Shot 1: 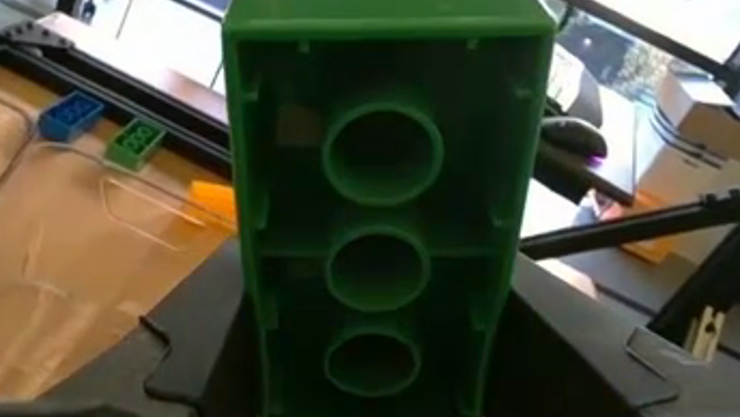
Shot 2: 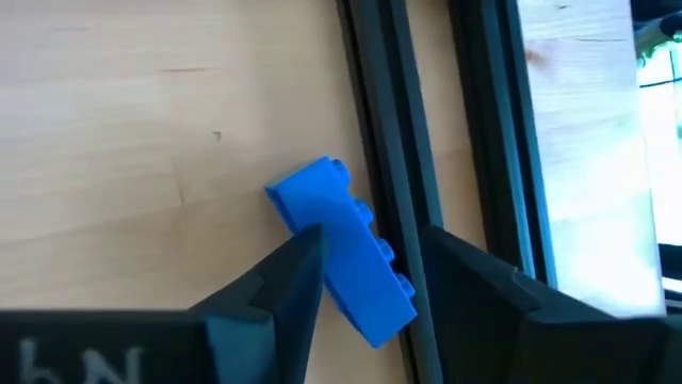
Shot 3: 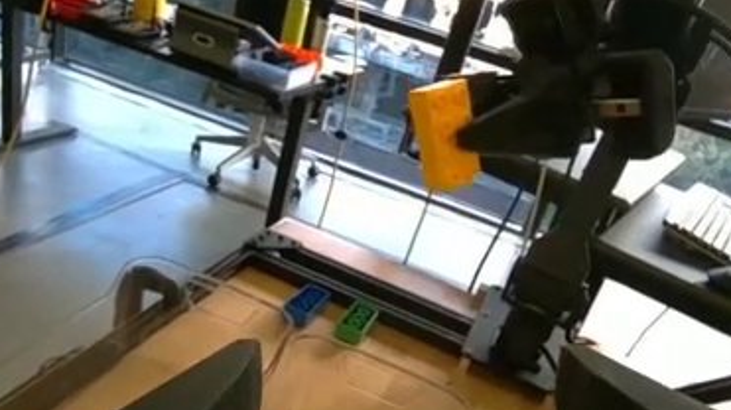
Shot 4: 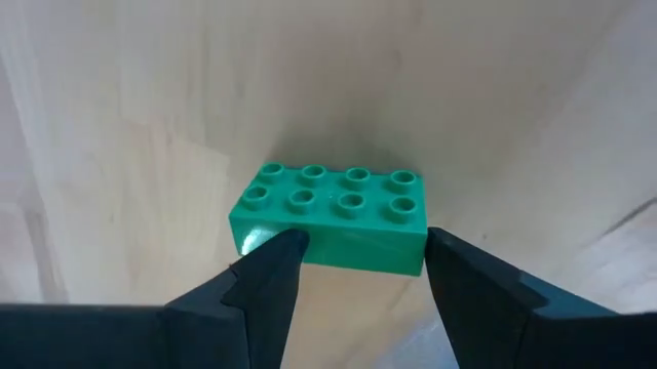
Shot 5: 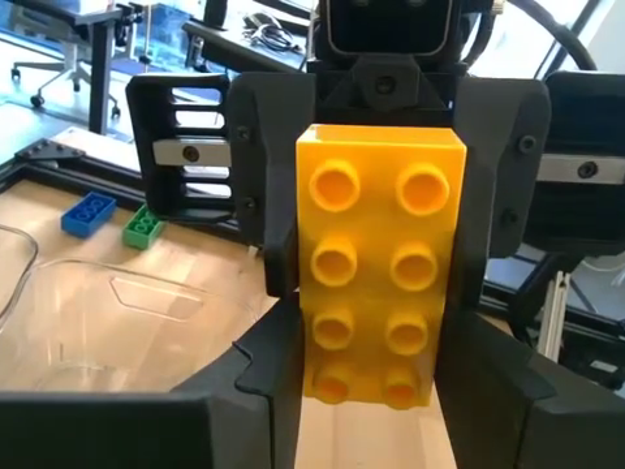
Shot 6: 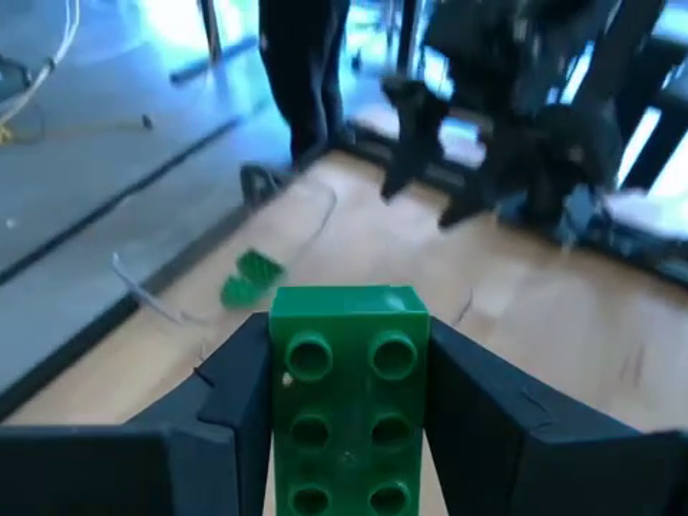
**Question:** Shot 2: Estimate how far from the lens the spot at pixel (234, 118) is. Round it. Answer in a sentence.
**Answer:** The distance between the camera and the spot at pixel (234, 118) comes out to 12 cm.

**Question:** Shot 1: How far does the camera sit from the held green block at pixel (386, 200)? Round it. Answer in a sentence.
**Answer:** The distance between the lens and the held green block at pixel (386, 200) is 8 cm.

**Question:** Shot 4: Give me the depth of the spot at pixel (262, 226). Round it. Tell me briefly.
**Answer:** The depth of the spot at pixel (262, 226) is 11 cm.

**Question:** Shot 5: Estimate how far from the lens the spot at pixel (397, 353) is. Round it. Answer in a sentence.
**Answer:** The scene depth at the spot at pixel (397, 353) is 9 cm.

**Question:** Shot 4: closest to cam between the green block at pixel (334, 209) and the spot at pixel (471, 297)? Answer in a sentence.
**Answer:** Of the spot at pixel (471, 297) and the green block at pixel (334, 209), the one nearer the lens is the spot at pixel (471, 297).

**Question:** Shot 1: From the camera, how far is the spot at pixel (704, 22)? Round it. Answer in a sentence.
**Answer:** From where the picture was taken, the spot at pixel (704, 22) is about 339 cm away.

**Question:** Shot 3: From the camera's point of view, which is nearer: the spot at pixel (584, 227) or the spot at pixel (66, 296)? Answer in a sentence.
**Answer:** Of the spot at pixel (584, 227) and the spot at pixel (66, 296), the shallower in depth is the spot at pixel (584, 227).

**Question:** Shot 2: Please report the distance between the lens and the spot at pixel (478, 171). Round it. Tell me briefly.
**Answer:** The spot at pixel (478, 171) sits 16 cm from the camera.

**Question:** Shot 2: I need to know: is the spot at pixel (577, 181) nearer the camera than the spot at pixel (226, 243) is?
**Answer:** no

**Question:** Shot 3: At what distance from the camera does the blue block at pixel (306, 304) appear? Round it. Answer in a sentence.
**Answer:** The scene depth at the blue block at pixel (306, 304) is 78 cm.

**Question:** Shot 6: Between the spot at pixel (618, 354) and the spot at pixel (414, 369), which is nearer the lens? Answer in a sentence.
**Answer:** Of the spot at pixel (414, 369) and the spot at pixel (618, 354), the lower depth value goes to the spot at pixel (414, 369).

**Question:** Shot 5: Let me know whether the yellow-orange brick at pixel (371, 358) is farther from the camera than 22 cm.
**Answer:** no

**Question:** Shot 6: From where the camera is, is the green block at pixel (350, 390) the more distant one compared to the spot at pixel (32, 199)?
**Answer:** no

